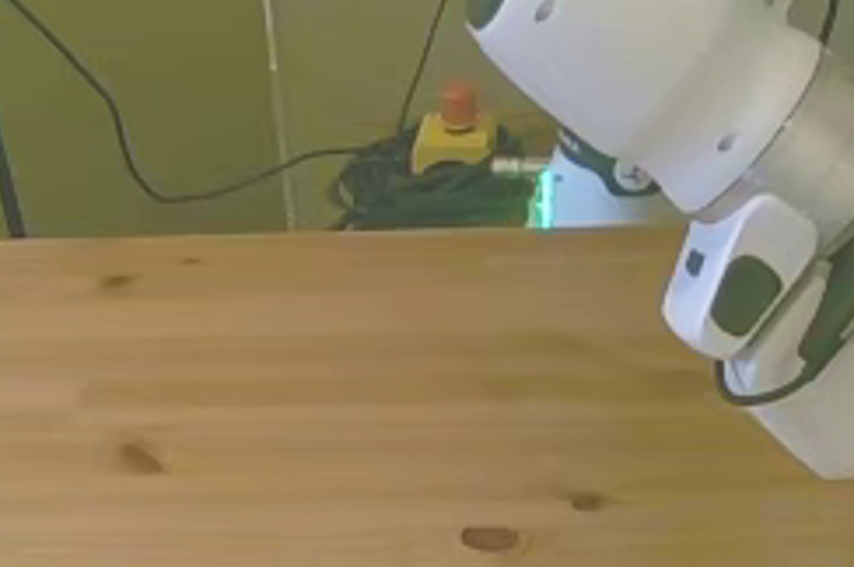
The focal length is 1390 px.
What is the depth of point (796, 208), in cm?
53.5
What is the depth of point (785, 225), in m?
0.537
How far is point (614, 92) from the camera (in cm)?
52.8
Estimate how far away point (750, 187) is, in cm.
53.6
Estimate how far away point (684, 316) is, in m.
0.578
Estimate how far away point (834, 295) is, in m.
0.565
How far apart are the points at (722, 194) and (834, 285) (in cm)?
6.2
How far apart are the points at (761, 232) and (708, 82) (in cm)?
6.3
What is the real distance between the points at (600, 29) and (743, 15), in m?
0.059
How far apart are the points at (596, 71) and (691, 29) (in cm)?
3.8
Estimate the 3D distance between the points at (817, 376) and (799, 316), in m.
0.032
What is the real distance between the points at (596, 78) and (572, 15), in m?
0.026
